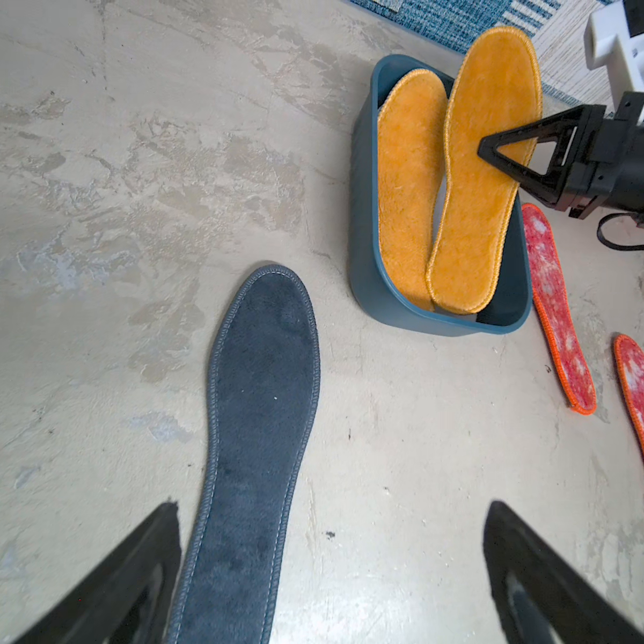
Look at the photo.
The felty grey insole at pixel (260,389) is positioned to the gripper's left.
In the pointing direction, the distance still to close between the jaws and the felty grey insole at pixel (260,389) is 14.5 cm.
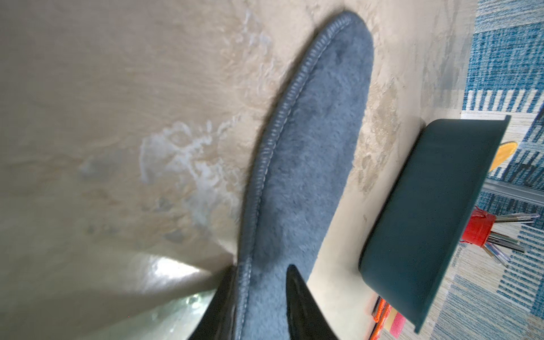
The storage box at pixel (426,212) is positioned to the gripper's right.
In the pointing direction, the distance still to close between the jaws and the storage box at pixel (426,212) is 9.1 cm.
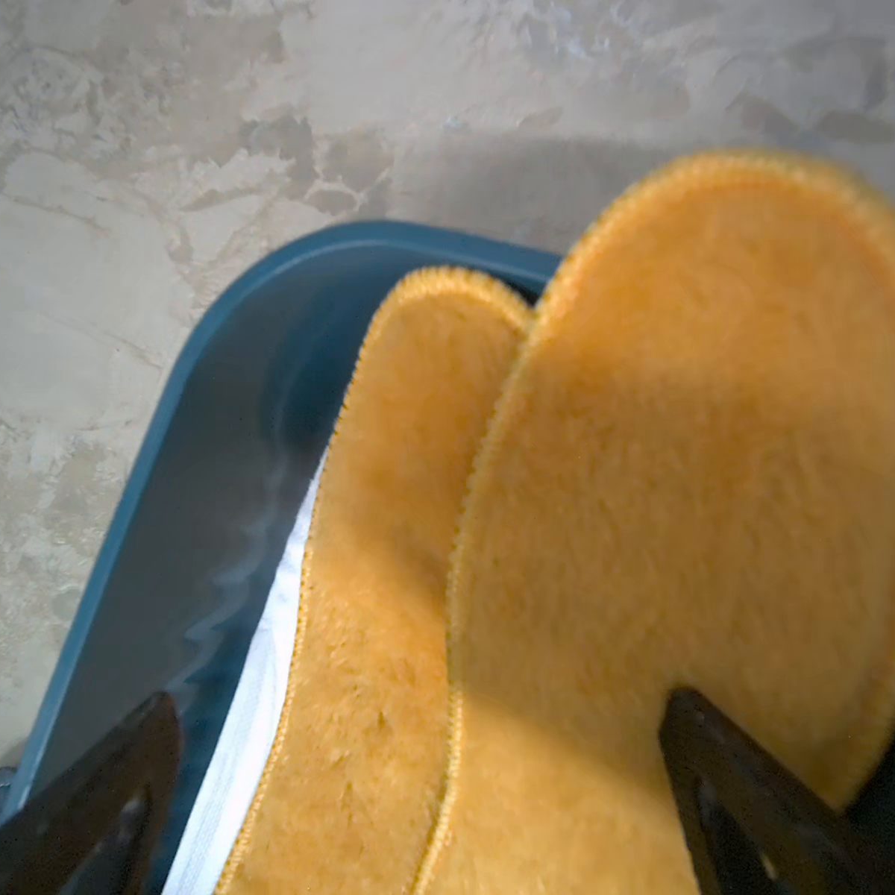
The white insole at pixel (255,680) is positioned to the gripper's left.
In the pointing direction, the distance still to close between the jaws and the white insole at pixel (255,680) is 5.1 cm.
